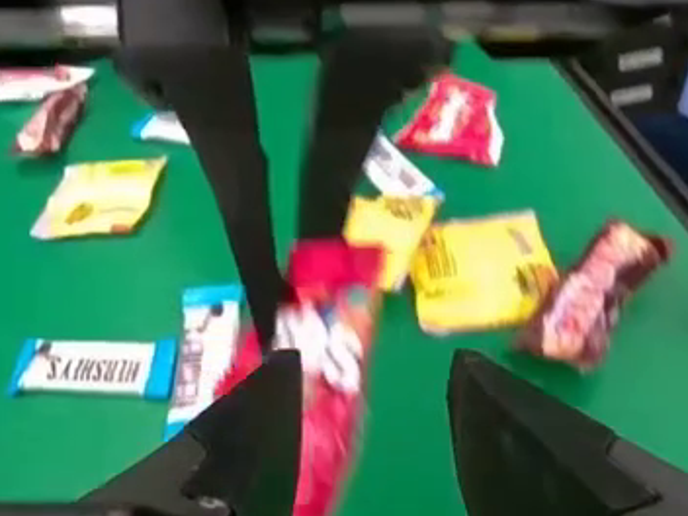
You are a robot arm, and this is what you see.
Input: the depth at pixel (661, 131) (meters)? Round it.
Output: 0.88
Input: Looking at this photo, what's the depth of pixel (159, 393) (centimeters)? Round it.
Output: 31
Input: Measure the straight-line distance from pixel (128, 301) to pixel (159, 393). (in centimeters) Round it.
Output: 8
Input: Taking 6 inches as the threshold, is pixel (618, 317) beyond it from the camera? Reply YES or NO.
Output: YES
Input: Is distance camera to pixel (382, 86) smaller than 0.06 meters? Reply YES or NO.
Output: NO
